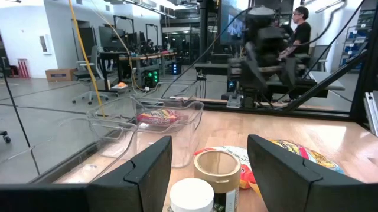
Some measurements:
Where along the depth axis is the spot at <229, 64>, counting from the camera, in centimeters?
44.8 cm
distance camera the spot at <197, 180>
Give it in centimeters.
20.4 cm
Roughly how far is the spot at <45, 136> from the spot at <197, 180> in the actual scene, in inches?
118.1 in
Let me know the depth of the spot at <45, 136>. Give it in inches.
98.2 in
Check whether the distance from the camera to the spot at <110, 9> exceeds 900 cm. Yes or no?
No
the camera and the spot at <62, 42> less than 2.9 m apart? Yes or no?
No
